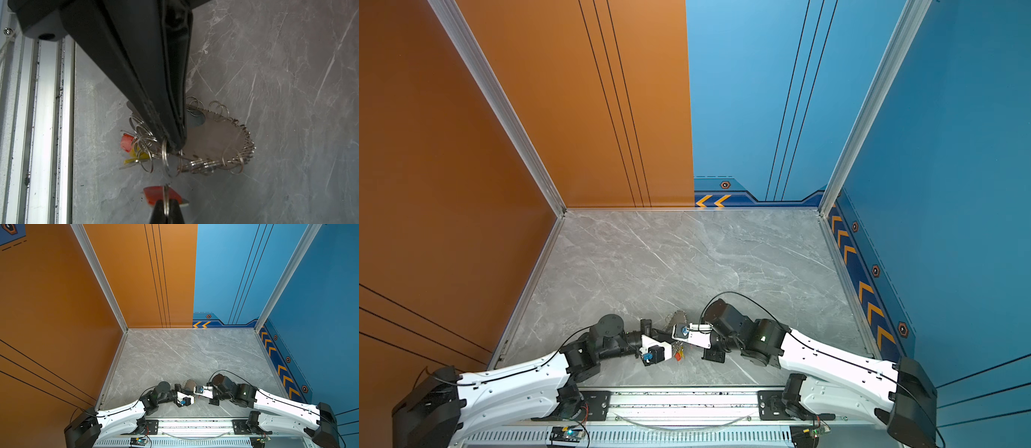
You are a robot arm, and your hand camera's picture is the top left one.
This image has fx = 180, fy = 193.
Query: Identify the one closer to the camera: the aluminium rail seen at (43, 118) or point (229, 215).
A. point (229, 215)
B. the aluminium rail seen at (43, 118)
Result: B
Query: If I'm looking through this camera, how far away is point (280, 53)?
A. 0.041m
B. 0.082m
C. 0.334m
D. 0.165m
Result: C
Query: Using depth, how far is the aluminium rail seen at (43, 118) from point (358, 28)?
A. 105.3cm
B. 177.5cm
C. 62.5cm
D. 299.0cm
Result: C
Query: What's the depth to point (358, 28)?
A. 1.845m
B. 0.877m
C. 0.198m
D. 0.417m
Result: D
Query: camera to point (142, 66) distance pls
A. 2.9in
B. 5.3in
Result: A
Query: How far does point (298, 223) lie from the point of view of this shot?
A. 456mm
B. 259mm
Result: B
